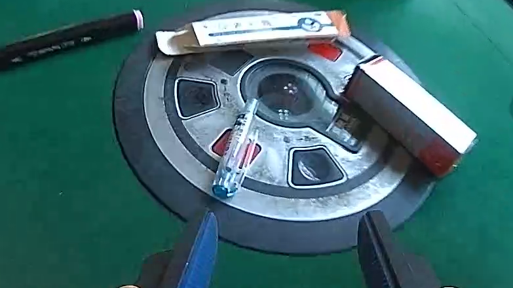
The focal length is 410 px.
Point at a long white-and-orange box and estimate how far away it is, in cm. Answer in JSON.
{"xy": [252, 29], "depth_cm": 29.0}
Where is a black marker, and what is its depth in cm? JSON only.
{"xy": [49, 46], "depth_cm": 25.2}
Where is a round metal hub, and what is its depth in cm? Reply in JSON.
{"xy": [276, 130], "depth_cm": 25.5}
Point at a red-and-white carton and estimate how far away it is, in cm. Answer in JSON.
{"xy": [411, 114], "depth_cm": 25.3}
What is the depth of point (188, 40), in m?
0.278
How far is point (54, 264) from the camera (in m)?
0.171
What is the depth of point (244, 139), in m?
0.239
